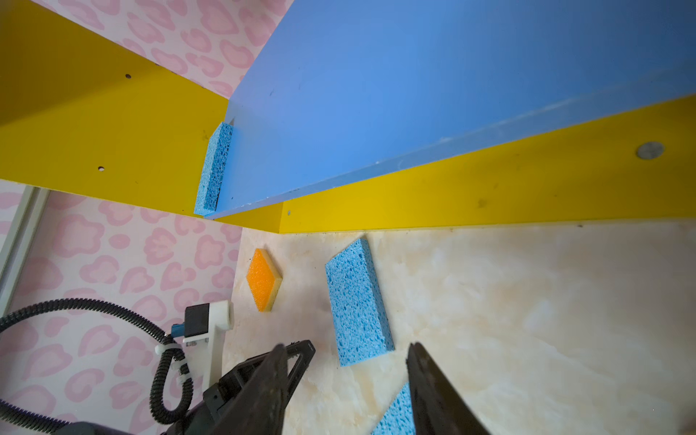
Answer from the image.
Prompt: In the frame, is the orange sponge at (264, 280) left or right of the gripper jaws?
Response: Left

Prompt: Where the orange sponge at (264, 280) is the reference, is the light blue sponge at (400, 419) right or left of it in the photo?
Response: Right

Prompt: Is the light blue sponge at (400, 419) a place that the orange sponge at (264, 280) reaches by moving closer to the camera or farther from the camera?
Response: Closer

Prompt: Straight-line check: does the blue board at (382, 86) lie more than 0.05 metres from the fingertips? Reply YES or NO.
Response: YES

